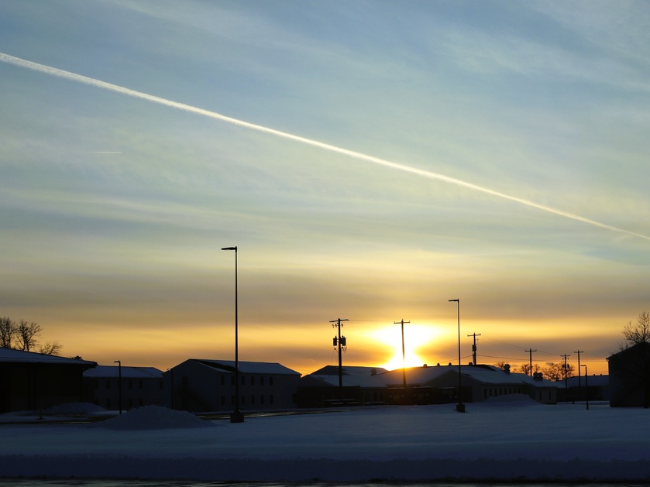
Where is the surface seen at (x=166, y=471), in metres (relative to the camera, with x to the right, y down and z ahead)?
(-4.81, 6.92, 24.72)

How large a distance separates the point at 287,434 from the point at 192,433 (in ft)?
17.5

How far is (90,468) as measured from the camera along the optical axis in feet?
83.5

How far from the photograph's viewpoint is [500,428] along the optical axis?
43.6 m

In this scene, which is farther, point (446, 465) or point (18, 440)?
point (18, 440)

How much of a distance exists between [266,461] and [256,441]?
32.6ft

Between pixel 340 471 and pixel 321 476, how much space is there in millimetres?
613

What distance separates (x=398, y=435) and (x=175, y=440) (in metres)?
9.96

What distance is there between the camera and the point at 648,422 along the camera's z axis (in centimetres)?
5086

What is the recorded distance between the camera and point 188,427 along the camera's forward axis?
48.7 metres

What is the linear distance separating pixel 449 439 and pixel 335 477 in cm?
1165

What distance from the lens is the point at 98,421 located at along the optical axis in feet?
189

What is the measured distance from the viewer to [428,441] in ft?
104

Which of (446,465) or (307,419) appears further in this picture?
(307,419)

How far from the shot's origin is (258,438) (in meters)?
36.7

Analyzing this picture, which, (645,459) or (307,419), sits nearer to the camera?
(645,459)

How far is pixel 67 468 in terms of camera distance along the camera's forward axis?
25673mm

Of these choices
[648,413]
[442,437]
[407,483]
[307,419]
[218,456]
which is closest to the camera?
[407,483]

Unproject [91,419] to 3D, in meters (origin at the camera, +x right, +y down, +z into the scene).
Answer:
(-18.67, 14.04, 65.29)

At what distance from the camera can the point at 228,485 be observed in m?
21.6

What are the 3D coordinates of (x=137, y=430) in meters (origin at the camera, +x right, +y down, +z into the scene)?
(-10.61, 10.62, 46.24)

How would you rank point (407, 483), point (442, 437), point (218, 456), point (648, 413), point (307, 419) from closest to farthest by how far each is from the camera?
point (407, 483) < point (218, 456) < point (442, 437) < point (307, 419) < point (648, 413)

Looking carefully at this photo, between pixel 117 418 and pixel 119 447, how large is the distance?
1806 cm
